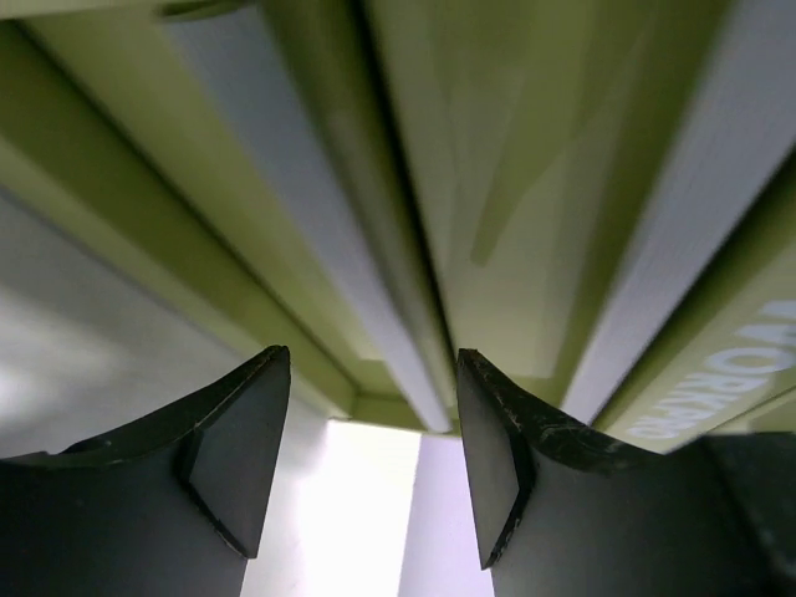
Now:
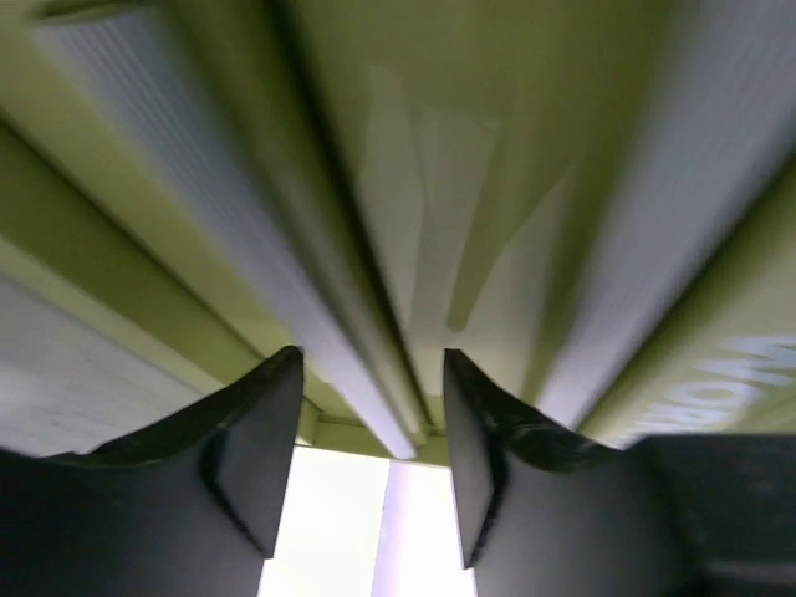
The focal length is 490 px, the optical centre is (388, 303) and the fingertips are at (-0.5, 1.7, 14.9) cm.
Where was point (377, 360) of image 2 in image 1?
[421, 333]
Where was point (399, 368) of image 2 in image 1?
[441, 343]
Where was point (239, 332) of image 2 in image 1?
[292, 307]
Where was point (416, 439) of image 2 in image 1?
[451, 413]
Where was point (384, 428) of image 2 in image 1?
[423, 401]
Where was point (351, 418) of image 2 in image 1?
[391, 390]
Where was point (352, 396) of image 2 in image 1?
[395, 364]
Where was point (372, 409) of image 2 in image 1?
[413, 382]
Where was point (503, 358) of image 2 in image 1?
[542, 329]
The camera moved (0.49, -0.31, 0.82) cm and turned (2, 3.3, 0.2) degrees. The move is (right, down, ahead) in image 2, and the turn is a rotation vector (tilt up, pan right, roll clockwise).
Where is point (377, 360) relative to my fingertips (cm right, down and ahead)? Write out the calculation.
In image 1: (421, 333)
Lens distortion: small
Without the rotation = (421, 333) rotated by (-2, -3.3, -0.2) degrees = (393, 350)
Parallax in x = 393 − 377 = 16 px
Pixels from centre = 393 − 388 = 5 px
Depth = (focal length × move right − pixels from centre × move ahead) ÷ parallax = (490 × 0.49 − 5 × 0.82) ÷ 16 = (240.1 − 4.1) ÷ 16 = 236 ÷ 16 = 14.8 cm
Right of the camera = (x − centre x) × depth ÷ focal length = (377 − 388) × 14.8 ÷ 490 = -0.3 cm
Down from the camera = (y − centre y) × depth ÷ focal length = (360 − 303) × 14.8 ÷ 490 = 1.7 cm
Offset = (right, down, depth) − fingertips = (-0.3, 1.7, 14.8) − (-0.5, 1.7, 14.9) = (0.2, 0.0, -0.1) cm
Would the fingertips close on that exact spot? yes
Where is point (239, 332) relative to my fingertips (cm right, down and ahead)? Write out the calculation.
In image 1: (292, 307)
Lens distortion: small, but the shift is too small to rely on once the turn is undone
Depth by eye ≈ 17.7 cm
Right of the camera = (x − centre x) × depth ÷ focal length = (239 − 388) × 17.7 ÷ 490 = -5.4 cm
Down from the camera = (y − centre y) × depth ÷ focal length = (332 − 303) × 17.7 ÷ 490 = 1.0 cm
Offset = (right, down, depth) − fingertips = (-5.4, 1.0, 17.7) − (-0.5, 1.7, 14.9) = (-4.9, -0.7, 2.8) cm
Would the fingertips close on that exact spot? no
